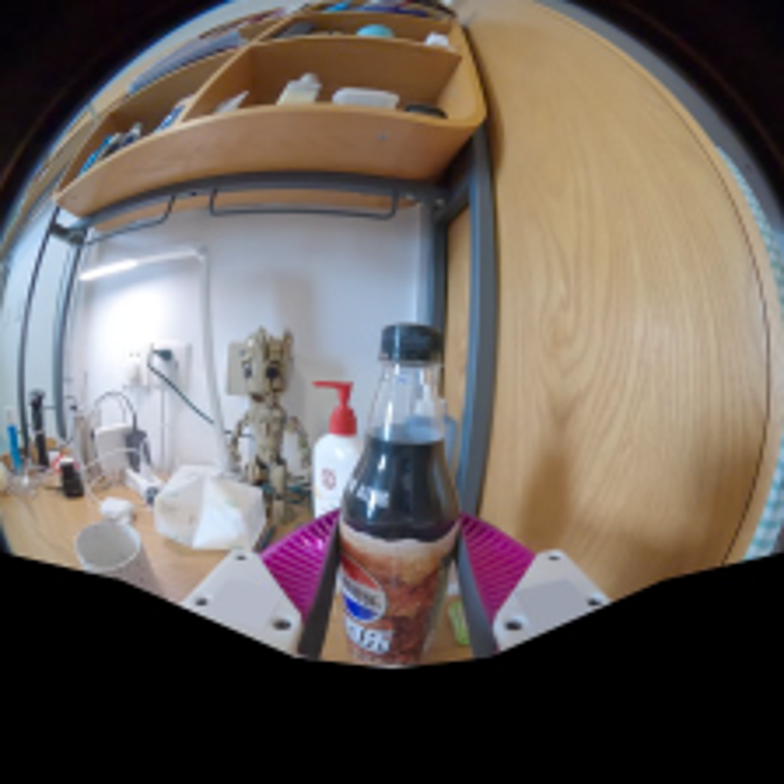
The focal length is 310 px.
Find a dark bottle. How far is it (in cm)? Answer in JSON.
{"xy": [400, 509], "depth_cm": 9.9}
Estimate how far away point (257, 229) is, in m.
0.48
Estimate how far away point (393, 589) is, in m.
0.10
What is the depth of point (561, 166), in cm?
20.6
